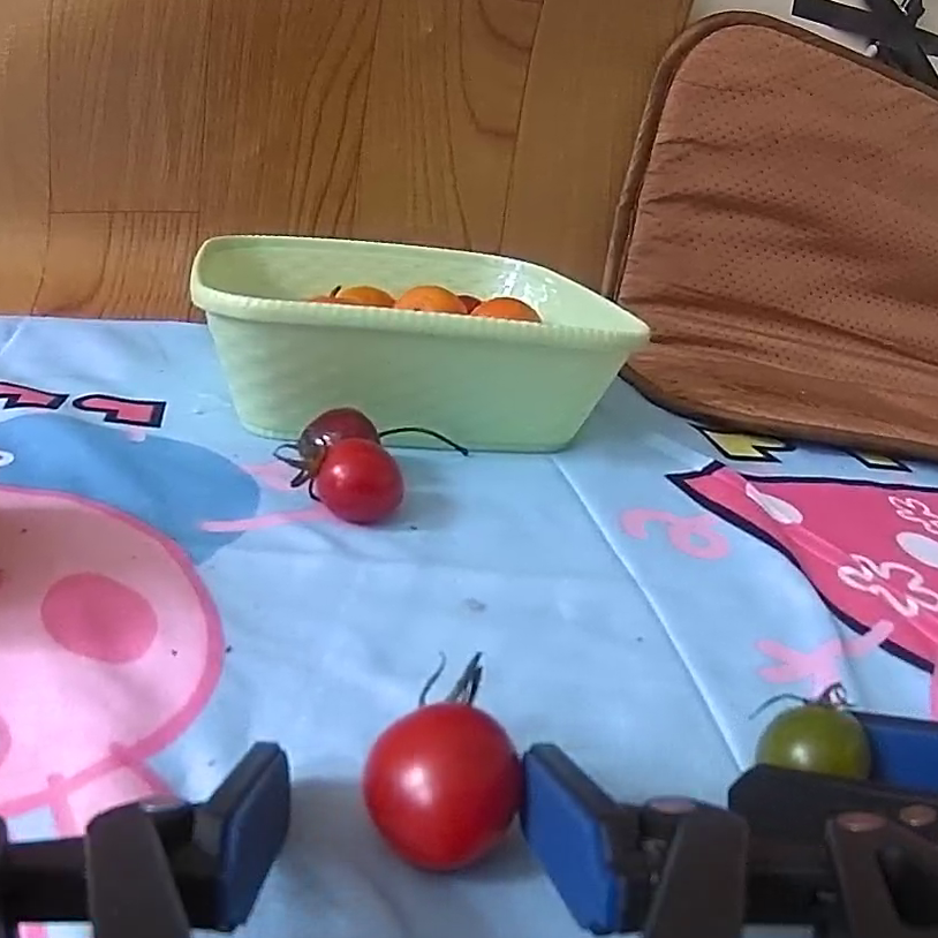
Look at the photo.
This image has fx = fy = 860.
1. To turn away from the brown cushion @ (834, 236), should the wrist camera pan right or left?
left
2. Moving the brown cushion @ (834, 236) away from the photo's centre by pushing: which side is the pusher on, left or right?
left
